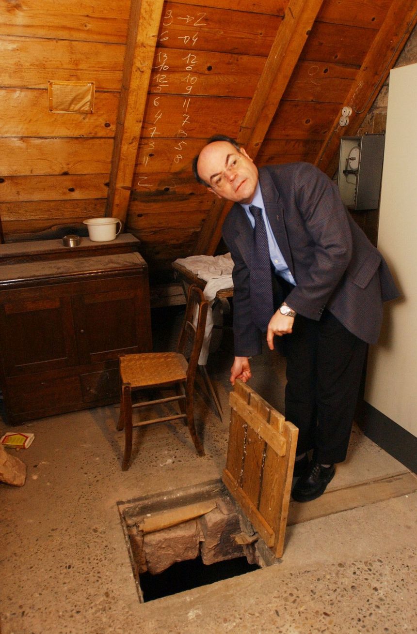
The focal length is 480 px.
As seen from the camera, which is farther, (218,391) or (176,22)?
(218,391)

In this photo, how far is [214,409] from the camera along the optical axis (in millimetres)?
2789

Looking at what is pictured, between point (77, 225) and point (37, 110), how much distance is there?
820mm

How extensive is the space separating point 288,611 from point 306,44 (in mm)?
2590

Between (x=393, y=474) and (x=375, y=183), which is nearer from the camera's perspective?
(x=393, y=474)

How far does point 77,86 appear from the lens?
89.8 inches

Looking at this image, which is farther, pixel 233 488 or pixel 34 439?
pixel 34 439

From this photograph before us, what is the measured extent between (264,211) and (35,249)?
62.0 inches

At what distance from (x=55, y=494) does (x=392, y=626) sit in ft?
4.59

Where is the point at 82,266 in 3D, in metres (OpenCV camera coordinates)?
(-0.67, -0.27, 2.56)

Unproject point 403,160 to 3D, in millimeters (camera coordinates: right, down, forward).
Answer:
(787, -632, 1938)

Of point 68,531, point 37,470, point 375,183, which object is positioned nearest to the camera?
point 68,531

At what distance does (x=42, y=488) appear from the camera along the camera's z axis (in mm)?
2148

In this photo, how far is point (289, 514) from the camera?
6.56ft

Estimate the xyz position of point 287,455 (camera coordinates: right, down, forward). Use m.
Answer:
(0.26, 0.47, 1.61)

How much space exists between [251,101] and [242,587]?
235cm

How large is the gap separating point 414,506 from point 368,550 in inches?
13.7

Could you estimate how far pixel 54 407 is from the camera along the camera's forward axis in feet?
8.76

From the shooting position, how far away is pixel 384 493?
2.10 meters

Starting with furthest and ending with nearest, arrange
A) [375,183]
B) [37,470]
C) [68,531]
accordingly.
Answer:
[375,183], [37,470], [68,531]

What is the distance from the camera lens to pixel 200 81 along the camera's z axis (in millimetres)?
2455

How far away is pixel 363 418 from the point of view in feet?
8.25

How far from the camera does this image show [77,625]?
5.09 feet
